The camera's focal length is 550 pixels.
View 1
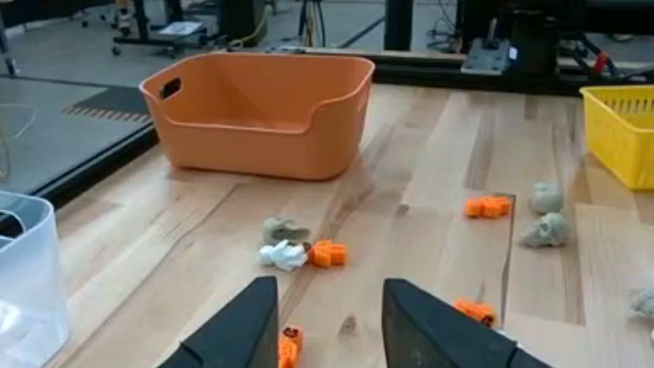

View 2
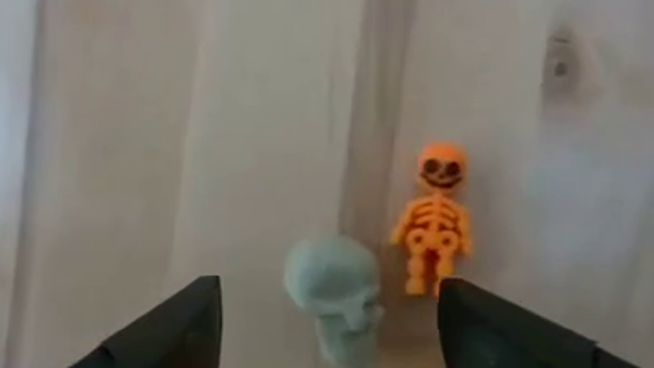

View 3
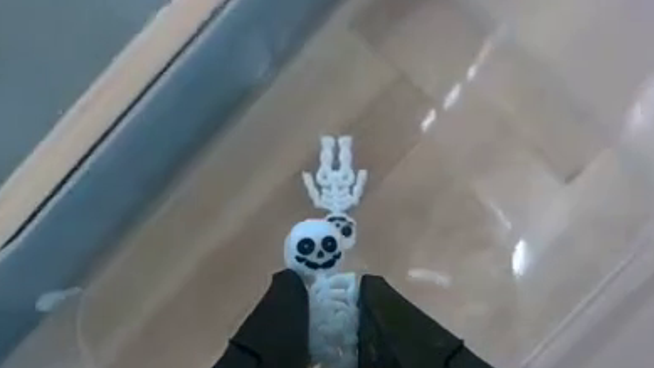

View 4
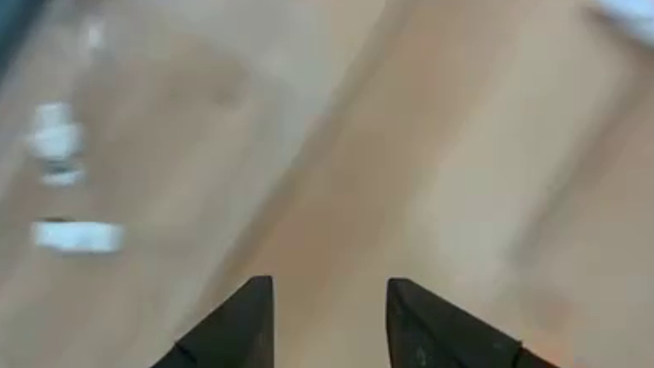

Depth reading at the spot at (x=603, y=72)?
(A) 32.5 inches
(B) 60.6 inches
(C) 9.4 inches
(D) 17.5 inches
C
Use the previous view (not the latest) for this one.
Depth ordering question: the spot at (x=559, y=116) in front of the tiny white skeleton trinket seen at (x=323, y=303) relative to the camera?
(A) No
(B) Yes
A
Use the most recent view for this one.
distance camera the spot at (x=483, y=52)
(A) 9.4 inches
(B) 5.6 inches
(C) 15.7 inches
A
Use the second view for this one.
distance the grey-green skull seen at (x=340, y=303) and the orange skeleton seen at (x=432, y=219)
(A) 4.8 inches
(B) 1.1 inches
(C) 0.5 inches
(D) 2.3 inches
B
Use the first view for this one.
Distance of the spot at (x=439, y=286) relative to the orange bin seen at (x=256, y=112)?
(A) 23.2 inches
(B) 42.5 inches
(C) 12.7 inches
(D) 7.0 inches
C
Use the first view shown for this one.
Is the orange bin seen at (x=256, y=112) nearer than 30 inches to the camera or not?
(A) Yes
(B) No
A
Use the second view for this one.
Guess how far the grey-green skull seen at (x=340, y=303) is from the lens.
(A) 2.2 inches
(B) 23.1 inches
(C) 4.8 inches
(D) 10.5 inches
C
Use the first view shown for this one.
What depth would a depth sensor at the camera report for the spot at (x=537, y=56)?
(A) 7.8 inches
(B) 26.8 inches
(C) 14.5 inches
B
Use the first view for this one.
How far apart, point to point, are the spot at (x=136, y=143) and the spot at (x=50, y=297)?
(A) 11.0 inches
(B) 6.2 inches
A
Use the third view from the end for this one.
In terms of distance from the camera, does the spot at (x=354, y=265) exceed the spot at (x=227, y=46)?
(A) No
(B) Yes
A
